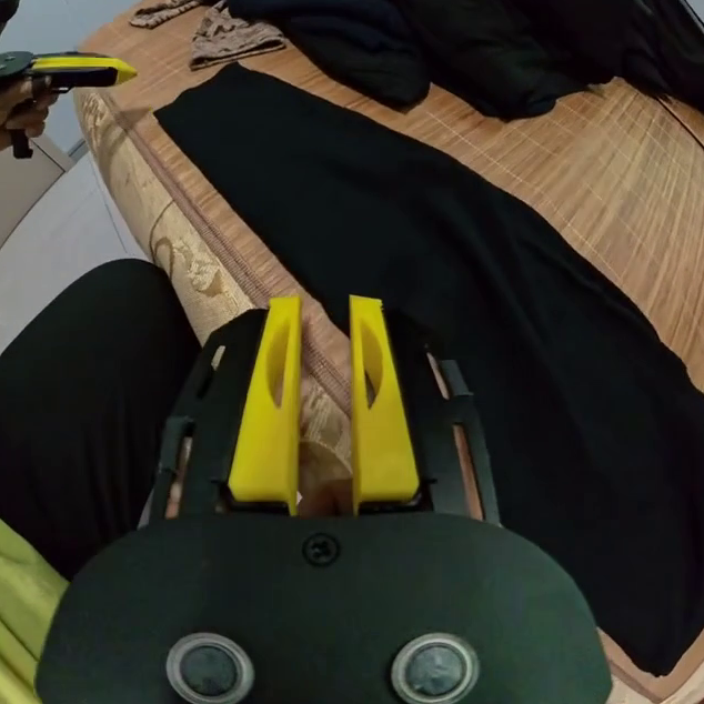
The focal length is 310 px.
Is the spot at (436, 304) nearer to the point the photo was taken from than the spot at (220, 124)?
(A) Yes
(B) No

(A) Yes

Estimate the distance from the camera to the spot at (178, 152).
(A) 32cm
(B) 69cm
(C) 146cm

(A) 32cm

What is the distance between the spot at (332, 274) and the spot at (220, 124), measured point to point?
(A) 14cm
(B) 28cm

(B) 28cm

